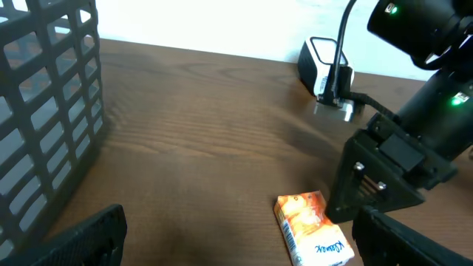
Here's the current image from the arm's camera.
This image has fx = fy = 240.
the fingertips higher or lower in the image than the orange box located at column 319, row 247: Higher.
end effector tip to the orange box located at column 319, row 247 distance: 18 cm.
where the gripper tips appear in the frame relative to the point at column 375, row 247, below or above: Above.
